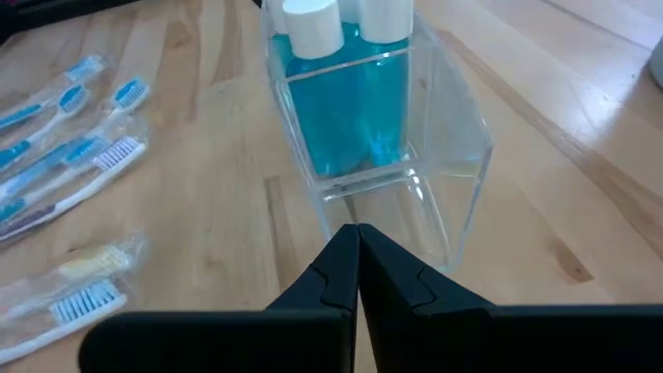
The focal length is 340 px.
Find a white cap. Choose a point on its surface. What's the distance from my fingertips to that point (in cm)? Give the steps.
Where the fingertips would meet: pixel (362, 241), depth ≈ 10.9 cm
White cap: pixel (312, 32), depth ≈ 13.2 cm
Forward = object depth - fingertip depth = 13.2 - 10.9 = 2.3 cm
Right of the fingertips ≈ -1.7 cm
Down from the fingertips ≈ -7.8 cm
Total distance = sqrt(forward^2 + right^2 + down^2) = sqrt(2.3^2 + (-1.7)^2 + (-7.8)^2) = 8.3 cm
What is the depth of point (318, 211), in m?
0.188
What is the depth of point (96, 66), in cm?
33.4
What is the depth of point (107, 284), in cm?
16.5
